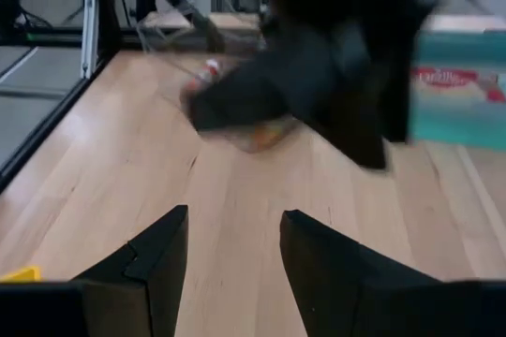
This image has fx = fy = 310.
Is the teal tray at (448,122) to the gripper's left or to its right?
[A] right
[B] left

A

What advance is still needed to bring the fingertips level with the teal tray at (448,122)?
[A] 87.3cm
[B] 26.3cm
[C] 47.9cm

B

